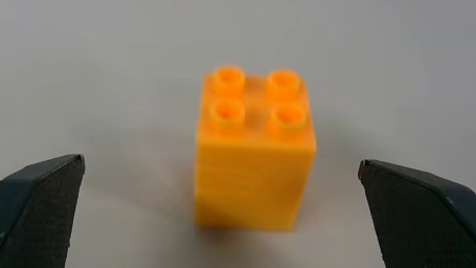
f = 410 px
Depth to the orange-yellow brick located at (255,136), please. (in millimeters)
114 mm or so.
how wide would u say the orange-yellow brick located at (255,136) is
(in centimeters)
Around 3.2 cm, I'd say.
